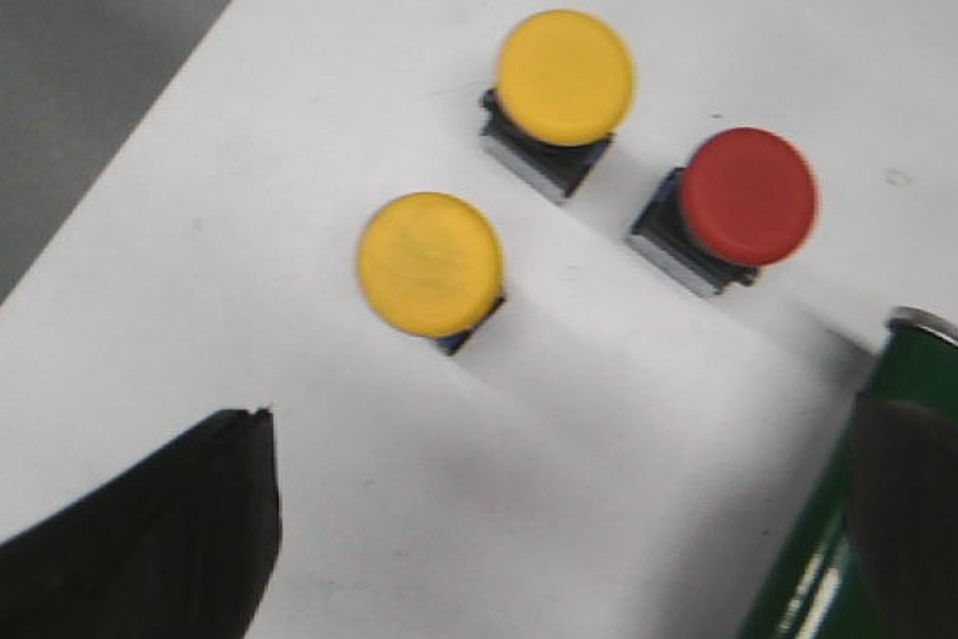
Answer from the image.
For someone standing in front of the camera and facing it, is the red button at (747,187) to their left or right?
Answer:
left
If this image had been mistakenly mirrored left-to-right, on which side of the yellow button at (563,85) would the red button at (747,187) appear, right or left?
Answer:
left
